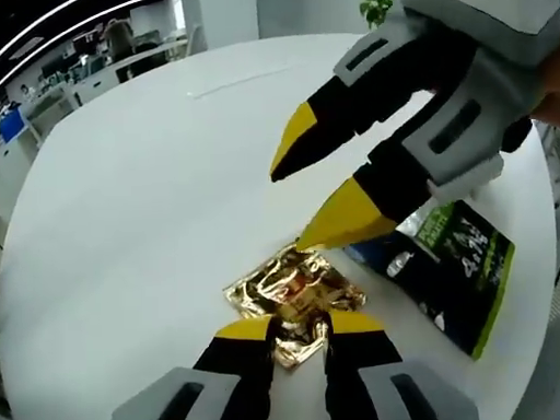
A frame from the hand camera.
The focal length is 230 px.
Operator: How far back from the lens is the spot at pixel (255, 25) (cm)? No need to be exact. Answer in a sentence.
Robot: The camera is separated from the spot at pixel (255, 25) by 225 cm.
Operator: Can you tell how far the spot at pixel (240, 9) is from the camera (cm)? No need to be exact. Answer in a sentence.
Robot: In this image, the depth of the spot at pixel (240, 9) is roughly 197 cm.
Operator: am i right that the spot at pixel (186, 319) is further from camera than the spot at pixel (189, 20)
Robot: No
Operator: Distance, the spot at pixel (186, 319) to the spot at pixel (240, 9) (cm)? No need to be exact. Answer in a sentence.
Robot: The spot at pixel (186, 319) and the spot at pixel (240, 9) sit about 311 cm from each other.
